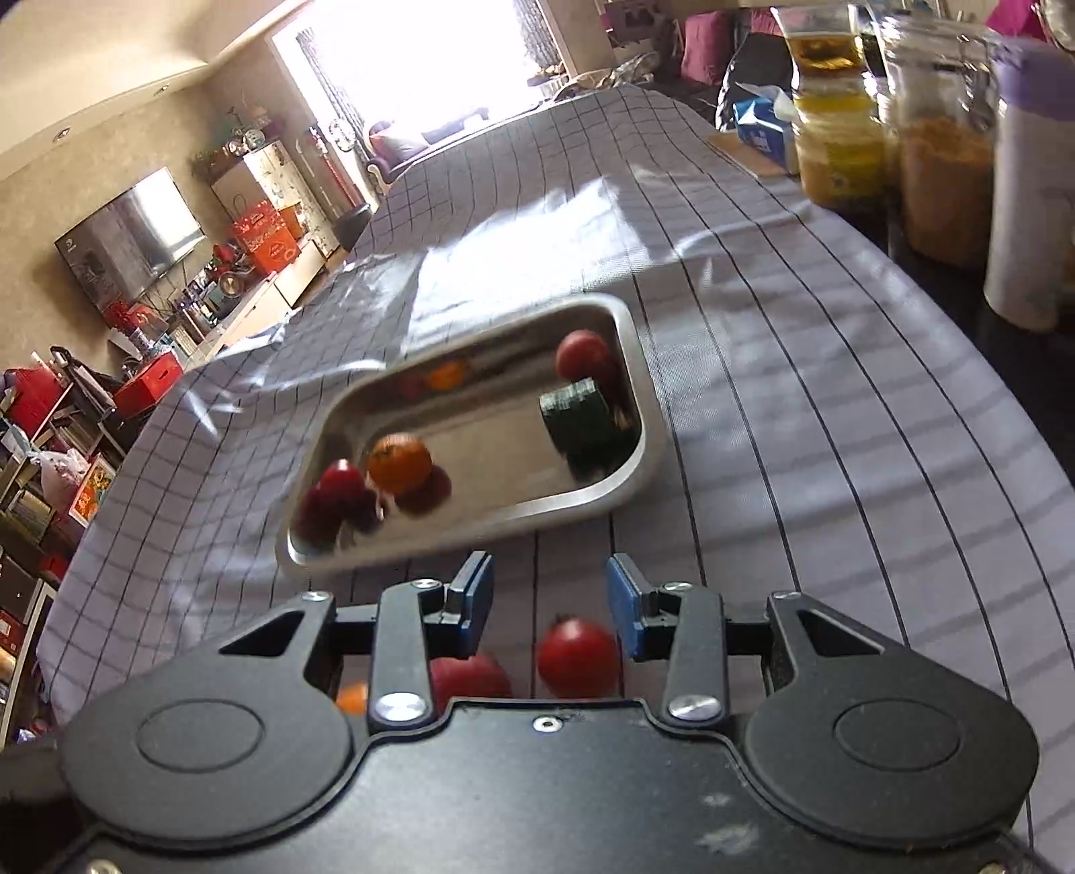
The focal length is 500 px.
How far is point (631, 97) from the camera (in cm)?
67.0
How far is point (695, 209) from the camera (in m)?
0.447
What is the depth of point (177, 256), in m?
2.729
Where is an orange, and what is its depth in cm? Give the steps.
Pixel: (401, 462)
Endpoints: (385, 436), (411, 488)
Size in pixels = sqrt((411 - 385)^2 + (488 - 436)^2) = 58 px
Actual size: about 3.8 cm
Depth = focal length * actual size / size in pixels = 500 * 3.8 / 58 = 32.8 cm
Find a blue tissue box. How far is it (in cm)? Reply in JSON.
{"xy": [759, 128], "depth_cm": 45.4}
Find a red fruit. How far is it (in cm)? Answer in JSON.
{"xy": [576, 651], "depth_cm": 18.3}
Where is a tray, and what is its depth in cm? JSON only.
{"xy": [483, 432], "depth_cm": 33.8}
